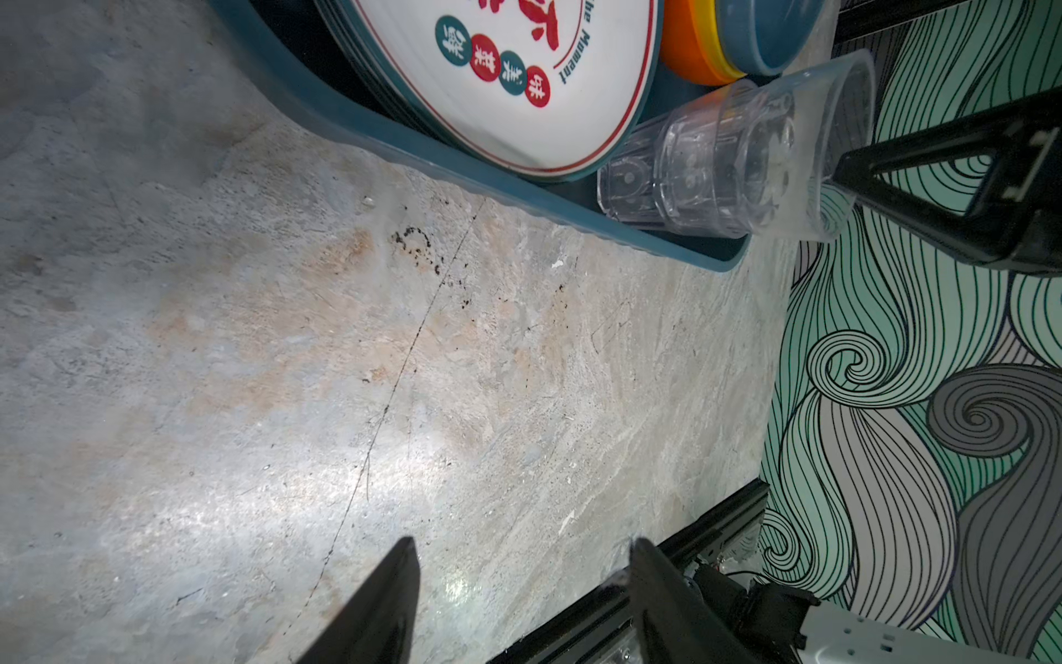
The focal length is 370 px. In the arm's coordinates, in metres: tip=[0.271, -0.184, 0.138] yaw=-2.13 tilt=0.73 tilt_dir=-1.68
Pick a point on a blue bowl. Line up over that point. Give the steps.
Blue bowl: at (754, 51)
Spot straight below the gripper: (360, 409)
Error right in the image ≈ 0.214 m
Error up in the image ≈ 0.190 m
Image right, in the arm's axes = (cos(yaw), sin(yaw)) = (cos(-2.13), sin(-2.13)) = (-0.531, -0.848)
Image up, in the arm's axes = (-sin(yaw), cos(yaw)) = (0.848, -0.531)
Move = error right × image right + error up × image up = 0.214 × (-0.531, -0.848) + 0.190 × (0.848, -0.531) = (0.047, -0.282) m
Target = tip + move = (0.271, -0.184) + (0.047, -0.282) = (0.318, -0.466) m
Length of the move = √(0.047² + (-0.282)²) = 0.286 m
Lined up already (within 0.02 m)? 0.286 ≥ 0.02, so no
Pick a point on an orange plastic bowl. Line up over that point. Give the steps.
Orange plastic bowl: at (691, 49)
Spot straight below the gripper: (360, 409)
Error right in the image ≈ 0.202 m
Error up in the image ≈ 0.201 m
Image right, in the arm's axes = (cos(yaw), sin(yaw)) = (cos(-2.13), sin(-2.13)) = (-0.531, -0.848)
Image up, in the arm's axes = (-sin(yaw), cos(yaw)) = (0.848, -0.531)
Move = error right × image right + error up × image up = 0.202 × (-0.531, -0.848) + 0.201 × (0.848, -0.531) = (0.063, -0.278) m
Target = tip + move = (0.271, -0.184) + (0.063, -0.278) = (0.334, -0.462) m
Length of the move = √(0.063² + (-0.278)²) = 0.285 m
Lined up already (within 0.02 m)? 0.285 ≥ 0.02, so no
